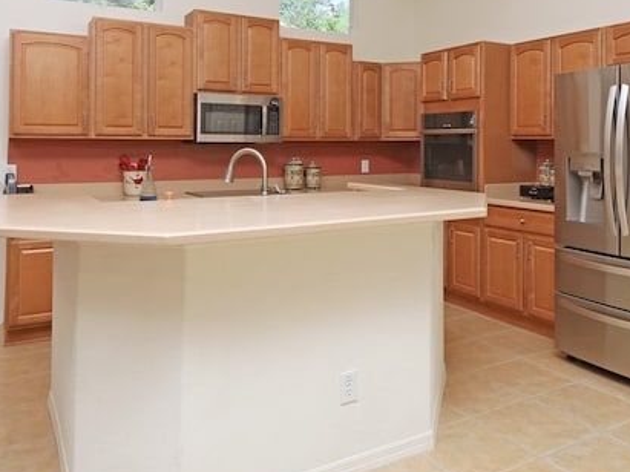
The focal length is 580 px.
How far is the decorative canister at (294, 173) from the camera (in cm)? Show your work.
Edge pixels: (294, 156), (294, 190)
Actual size ≈ 29.4 cm
Size in pixels = 190 - 156 = 34 px
Distance from the camera = focal length · actual size / size in pixels = 580 · 29.4 / 34 = 501.5 cm
